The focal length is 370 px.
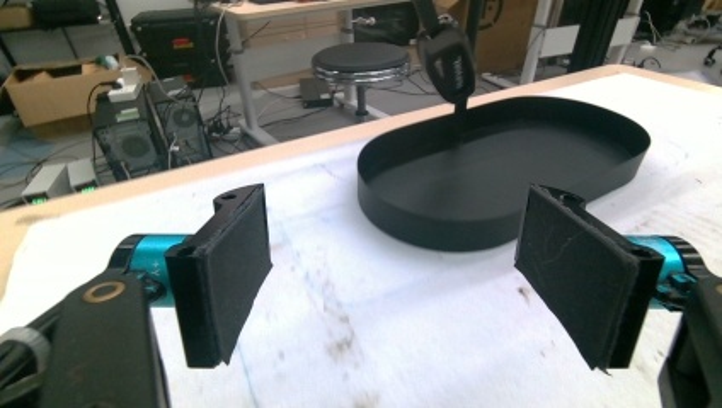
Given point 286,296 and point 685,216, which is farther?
point 685,216

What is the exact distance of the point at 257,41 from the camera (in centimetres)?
163.5

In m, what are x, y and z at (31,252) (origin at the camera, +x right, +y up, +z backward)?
(-0.253, -0.037, -0.282)

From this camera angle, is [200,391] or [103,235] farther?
[103,235]

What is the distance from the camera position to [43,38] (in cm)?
219.9

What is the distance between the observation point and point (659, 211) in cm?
29.9

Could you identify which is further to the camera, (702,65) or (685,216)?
(702,65)

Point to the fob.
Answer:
[446,65]

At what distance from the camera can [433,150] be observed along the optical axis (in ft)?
1.270

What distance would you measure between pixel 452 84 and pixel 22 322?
0.366m

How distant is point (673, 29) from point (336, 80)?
386.0cm

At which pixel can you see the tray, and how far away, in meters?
[501, 170], 0.355 meters

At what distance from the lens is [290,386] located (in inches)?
7.53

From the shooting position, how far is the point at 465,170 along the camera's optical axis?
356 millimetres

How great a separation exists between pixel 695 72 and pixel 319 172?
3.365m

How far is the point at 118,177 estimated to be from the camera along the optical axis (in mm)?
1274

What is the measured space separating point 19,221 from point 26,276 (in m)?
0.094

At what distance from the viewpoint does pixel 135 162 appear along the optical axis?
127.1 cm

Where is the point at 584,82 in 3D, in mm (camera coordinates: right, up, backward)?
(337, 184, -552)
